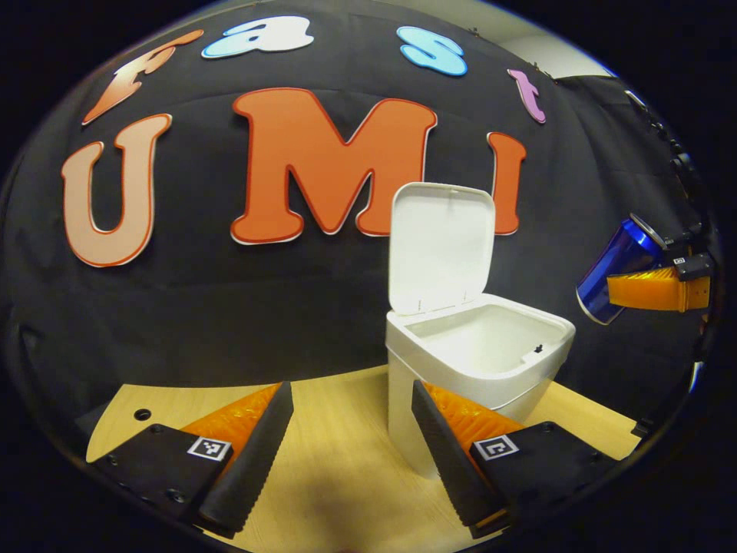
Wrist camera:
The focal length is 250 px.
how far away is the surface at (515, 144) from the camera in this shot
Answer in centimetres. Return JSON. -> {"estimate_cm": 20.5}
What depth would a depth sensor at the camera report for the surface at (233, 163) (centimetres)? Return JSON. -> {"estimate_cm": 12.1}
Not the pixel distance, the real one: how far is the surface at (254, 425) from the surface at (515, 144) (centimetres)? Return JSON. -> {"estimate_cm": 35.3}
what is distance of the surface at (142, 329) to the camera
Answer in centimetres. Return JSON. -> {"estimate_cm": 13.8}
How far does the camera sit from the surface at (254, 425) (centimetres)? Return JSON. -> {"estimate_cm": 8.2}
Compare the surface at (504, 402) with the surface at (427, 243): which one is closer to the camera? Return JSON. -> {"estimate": "surface at (504, 402)"}
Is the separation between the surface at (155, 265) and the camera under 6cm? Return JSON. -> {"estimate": false}
